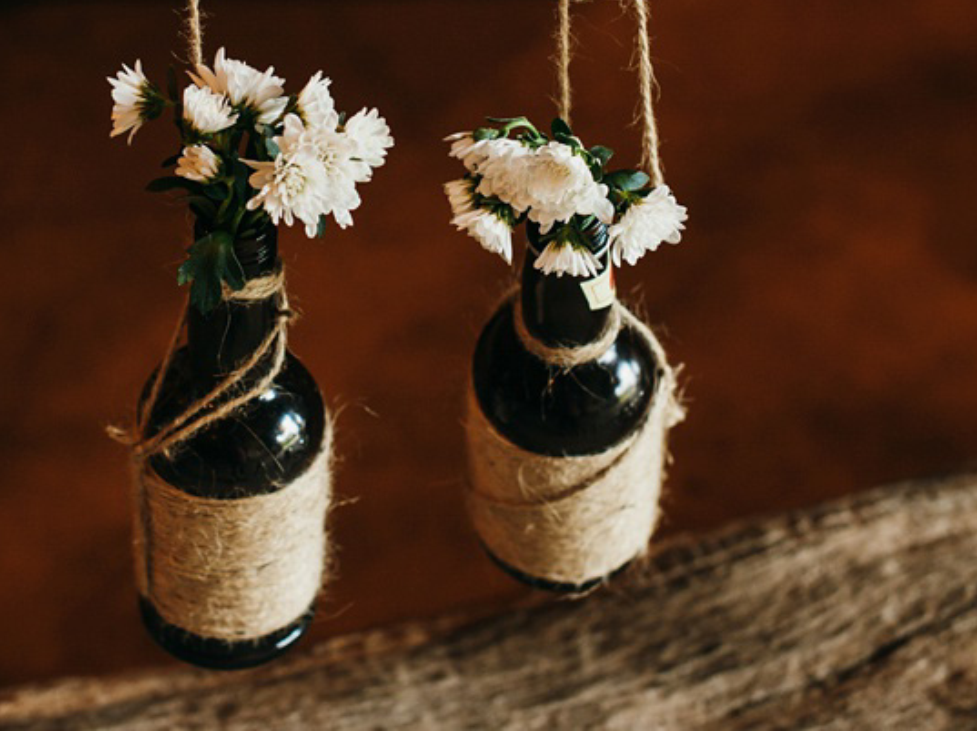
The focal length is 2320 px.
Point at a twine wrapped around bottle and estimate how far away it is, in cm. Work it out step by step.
Location: (572, 490)
Endpoints: (510, 566), (663, 351)
Size in the image = √((663 - 510)² + (566 - 351)²) = 264 px
Actual size ≈ 8.0 cm
Distance = focal length · actual size / size in the image = 2320 · 8.0 / 264 = 70.3 cm
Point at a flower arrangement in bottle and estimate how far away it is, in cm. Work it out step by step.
Location: (241, 360)
Endpoints: (219, 666), (251, 66)
Size in the image = √((251 - 219)² + (666 - 66)²) = 601 px
Actual size ≈ 17.3 cm
Distance = focal length · actual size / size in the image = 2320 · 17.3 / 601 = 66.8 cm
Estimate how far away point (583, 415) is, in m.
0.685
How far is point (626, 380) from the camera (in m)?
0.689
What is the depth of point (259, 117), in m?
0.645
